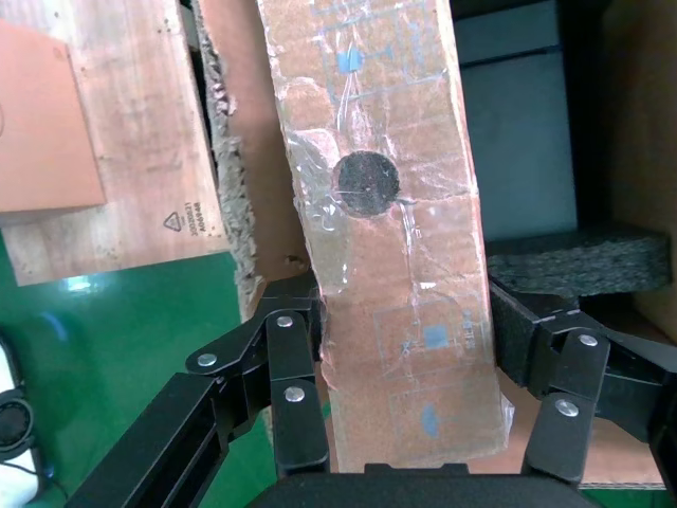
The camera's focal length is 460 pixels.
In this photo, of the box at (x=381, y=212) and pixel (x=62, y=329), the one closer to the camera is the box at (x=381, y=212).
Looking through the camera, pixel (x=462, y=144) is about 13.2 cm away.
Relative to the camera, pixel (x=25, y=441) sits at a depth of 141.0 cm.
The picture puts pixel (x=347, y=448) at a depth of 14.6 cm.
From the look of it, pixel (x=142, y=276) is 125.9 cm from the camera.
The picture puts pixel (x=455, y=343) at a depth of 13.9 cm.
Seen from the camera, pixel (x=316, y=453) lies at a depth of 8.2 cm.
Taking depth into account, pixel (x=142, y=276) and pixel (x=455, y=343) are 125.2 cm apart.
